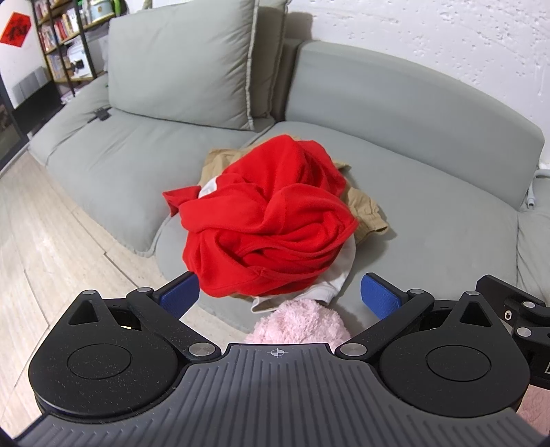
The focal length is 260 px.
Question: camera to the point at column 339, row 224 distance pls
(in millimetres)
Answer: 342 mm.

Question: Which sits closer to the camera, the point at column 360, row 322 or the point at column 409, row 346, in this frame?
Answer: The point at column 409, row 346.

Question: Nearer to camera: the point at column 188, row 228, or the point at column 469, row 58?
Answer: The point at column 188, row 228.

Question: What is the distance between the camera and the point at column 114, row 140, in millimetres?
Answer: 743 mm.

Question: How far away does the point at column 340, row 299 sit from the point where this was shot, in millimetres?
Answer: 376 mm.

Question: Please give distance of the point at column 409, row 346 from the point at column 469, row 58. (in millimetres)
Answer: 836 mm.

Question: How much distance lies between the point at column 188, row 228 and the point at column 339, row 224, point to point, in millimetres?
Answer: 220 mm.

